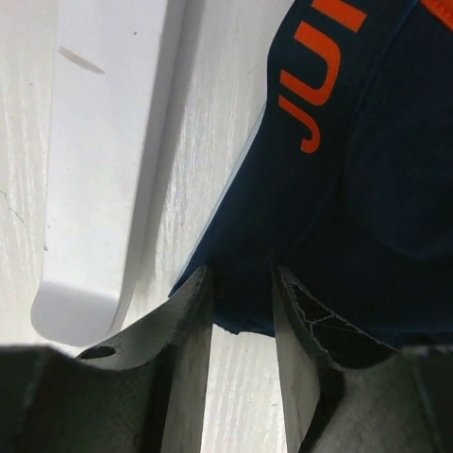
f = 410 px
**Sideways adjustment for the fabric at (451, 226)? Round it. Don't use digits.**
seven centimetres to the right

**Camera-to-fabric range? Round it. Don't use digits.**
thirteen centimetres

